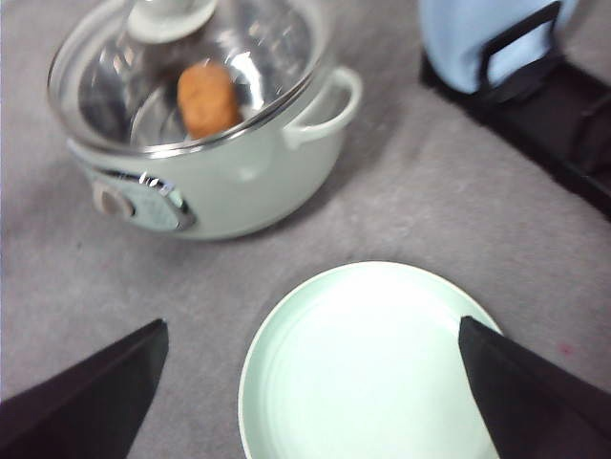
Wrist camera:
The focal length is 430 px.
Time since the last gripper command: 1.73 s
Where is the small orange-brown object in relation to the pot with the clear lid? inside the pot
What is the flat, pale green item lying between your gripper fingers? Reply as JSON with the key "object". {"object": "plate"}
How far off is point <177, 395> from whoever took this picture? approx. 350 mm
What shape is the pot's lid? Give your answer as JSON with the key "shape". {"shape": "round"}
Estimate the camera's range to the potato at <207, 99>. approx. 385 mm
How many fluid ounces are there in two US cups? Two US cups hold 16 US fluid ounces.
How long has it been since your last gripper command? 1.73 s
